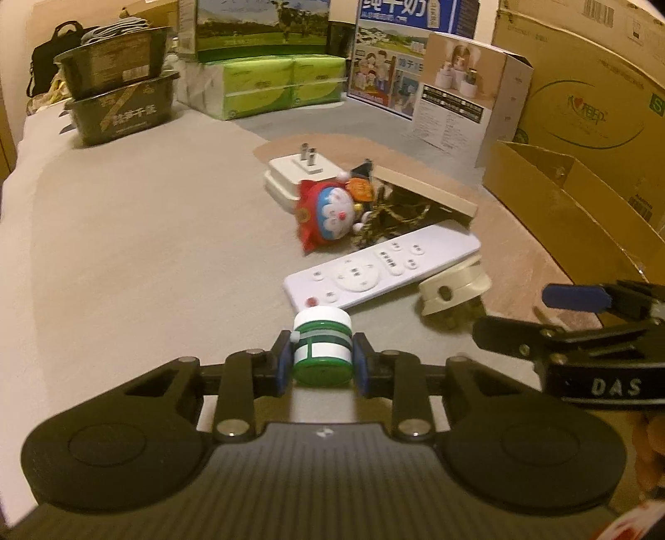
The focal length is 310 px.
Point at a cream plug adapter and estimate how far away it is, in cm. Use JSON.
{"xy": [455, 291], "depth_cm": 16.7}
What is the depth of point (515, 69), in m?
0.309
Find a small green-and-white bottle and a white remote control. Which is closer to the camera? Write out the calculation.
Small green-and-white bottle: at (322, 347), depth ≈ 13.6 cm
White remote control: at (382, 266), depth ≈ 20.4 cm
Compare the depths: 13.6 < 20.4
Closer: small green-and-white bottle
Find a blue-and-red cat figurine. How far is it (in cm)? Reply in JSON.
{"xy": [331, 212], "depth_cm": 21.2}
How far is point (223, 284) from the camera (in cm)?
19.9
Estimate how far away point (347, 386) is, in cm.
15.6
